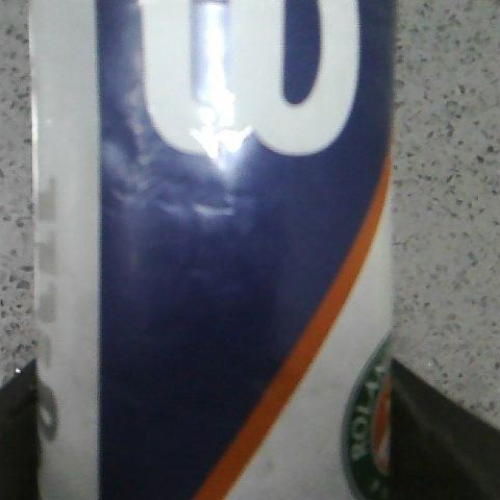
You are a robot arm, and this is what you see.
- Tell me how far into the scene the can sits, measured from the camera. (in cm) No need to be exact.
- ~7 centimetres
